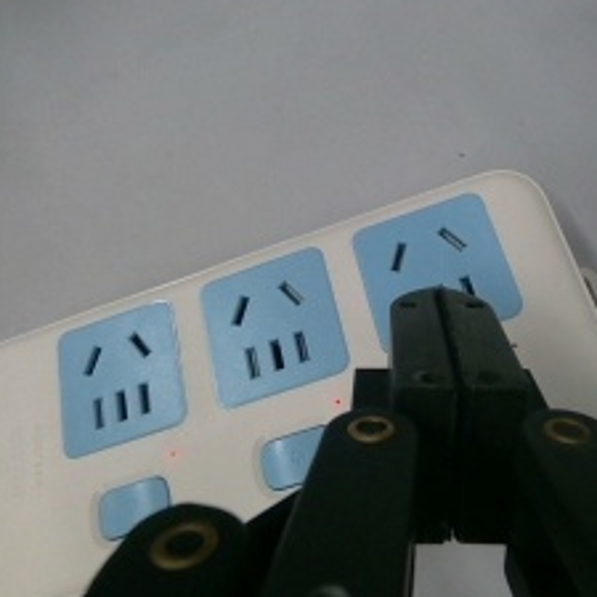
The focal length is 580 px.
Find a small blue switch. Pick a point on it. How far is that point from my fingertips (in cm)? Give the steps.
Where the fingertips would meet: at (421, 325), depth ≈ 11.2 cm
Small blue switch: at (131, 500), depth ≈ 13.5 cm
Forward = object depth − fingertip depth = 13.5 − 11.2 = 2.3 cm
Right of the fingertips ≈ -6.7 cm
Down from the fingertips ≈ 4.3 cm
Total distance = √(forward² + right² + down²) = √(2.3² + (-6.7)² + 4.3²) = 8.3 cm
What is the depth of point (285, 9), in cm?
22.2
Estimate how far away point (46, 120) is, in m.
0.228
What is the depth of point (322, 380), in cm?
13.5
